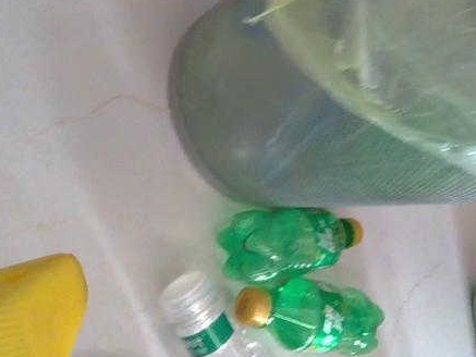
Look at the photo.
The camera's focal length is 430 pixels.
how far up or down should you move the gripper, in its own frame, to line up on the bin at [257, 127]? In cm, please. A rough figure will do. You'd move 7 centimetres down.
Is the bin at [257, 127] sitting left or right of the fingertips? I'm going with left.
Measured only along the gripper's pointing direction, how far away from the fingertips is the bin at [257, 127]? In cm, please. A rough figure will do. About 20 centimetres.
